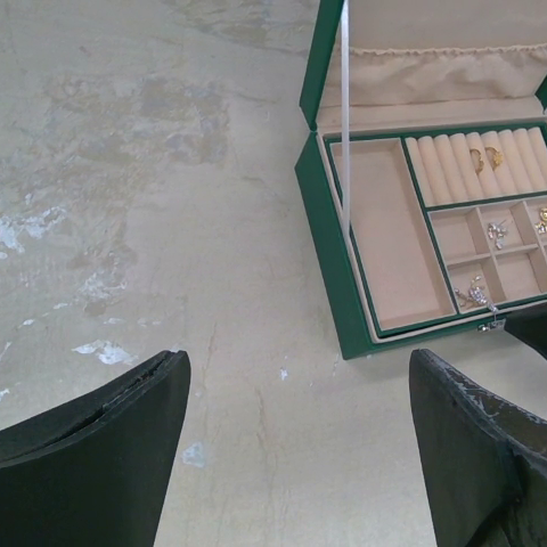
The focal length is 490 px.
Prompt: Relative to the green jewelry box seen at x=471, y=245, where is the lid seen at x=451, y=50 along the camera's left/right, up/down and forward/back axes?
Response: Left 0.025 metres, up 0.144 metres, back 0.036 metres

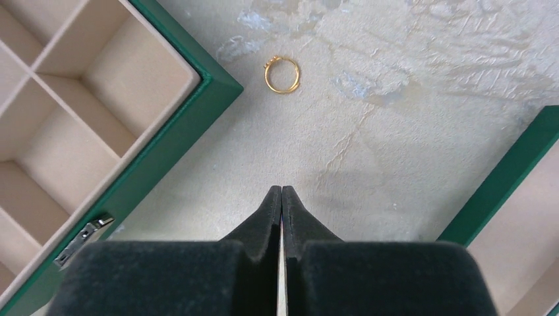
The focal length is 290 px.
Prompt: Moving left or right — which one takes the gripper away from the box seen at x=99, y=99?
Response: Right

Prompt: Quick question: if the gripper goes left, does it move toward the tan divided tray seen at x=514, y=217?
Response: No

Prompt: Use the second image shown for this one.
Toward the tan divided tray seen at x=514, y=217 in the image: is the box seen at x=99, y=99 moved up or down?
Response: Down

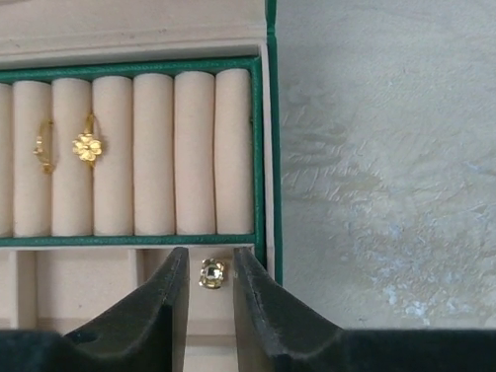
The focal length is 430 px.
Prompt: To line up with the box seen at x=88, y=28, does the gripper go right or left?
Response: Left

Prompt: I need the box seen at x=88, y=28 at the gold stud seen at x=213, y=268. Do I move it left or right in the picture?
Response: Right

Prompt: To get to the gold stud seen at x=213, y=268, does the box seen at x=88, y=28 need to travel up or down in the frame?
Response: Down

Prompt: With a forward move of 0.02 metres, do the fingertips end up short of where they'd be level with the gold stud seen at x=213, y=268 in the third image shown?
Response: No

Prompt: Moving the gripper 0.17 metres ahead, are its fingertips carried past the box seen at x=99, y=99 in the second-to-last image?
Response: Yes

